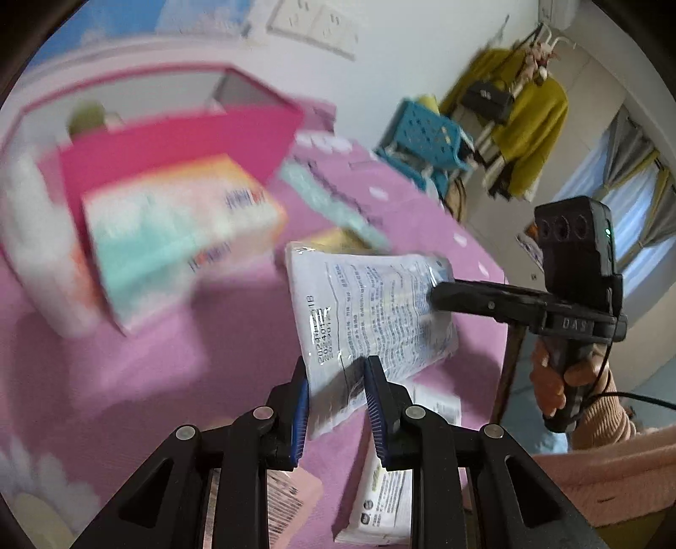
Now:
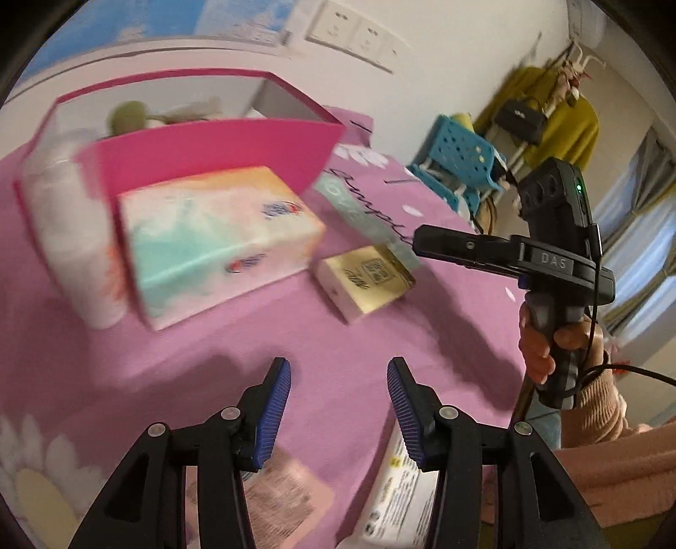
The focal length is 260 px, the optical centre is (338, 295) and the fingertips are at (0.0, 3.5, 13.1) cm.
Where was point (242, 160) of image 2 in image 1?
[203, 154]
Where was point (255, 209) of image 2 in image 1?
[217, 201]
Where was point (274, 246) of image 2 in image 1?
[238, 236]
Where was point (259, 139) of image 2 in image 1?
[219, 133]
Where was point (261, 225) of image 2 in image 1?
[224, 217]
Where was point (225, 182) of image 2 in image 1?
[187, 177]
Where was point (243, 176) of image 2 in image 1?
[204, 169]
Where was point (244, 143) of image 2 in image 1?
[204, 137]
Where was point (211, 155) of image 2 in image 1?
[172, 151]
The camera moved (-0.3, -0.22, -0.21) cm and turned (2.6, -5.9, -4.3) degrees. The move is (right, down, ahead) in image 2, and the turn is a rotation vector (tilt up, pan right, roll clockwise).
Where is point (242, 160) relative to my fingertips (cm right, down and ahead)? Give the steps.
In image 1: (203, 154)
Lens distortion: too large to triangulate
Depth by eye ≈ 17.7 cm
Right of the camera ≈ -7.7 cm
Down from the camera ≈ -10.8 cm
From the fingertips = (right, down, depth) - fingertips = (-7.7, -10.8, 17.7) - (0.0, 3.5, 13.1) = (-7.7, -14.3, 4.6) cm
Would the fingertips close on that exact spot? no
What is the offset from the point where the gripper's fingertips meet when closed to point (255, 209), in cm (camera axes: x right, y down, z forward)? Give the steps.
In image 1: (217, 201)
Lens distortion: too large to triangulate
Depth by eye ≈ 15.1 cm
Right of the camera ≈ -5.2 cm
Down from the camera ≈ -5.4 cm
From the fingertips = (right, down, depth) - fingertips = (-5.2, -5.4, 15.1) - (0.0, 3.5, 13.1) = (-5.2, -8.9, 2.0) cm
Would the fingertips close on that exact spot? no
